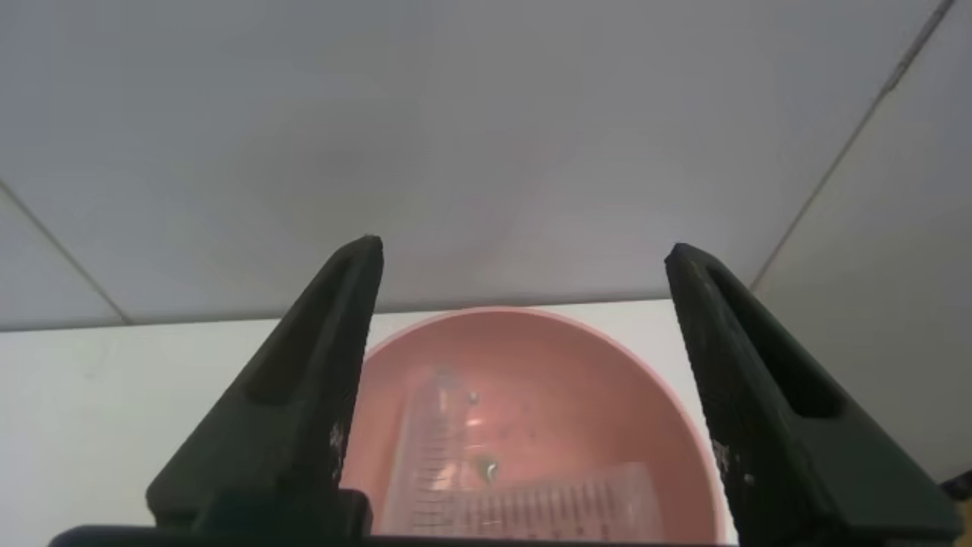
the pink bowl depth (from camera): 22.9 centimeters.
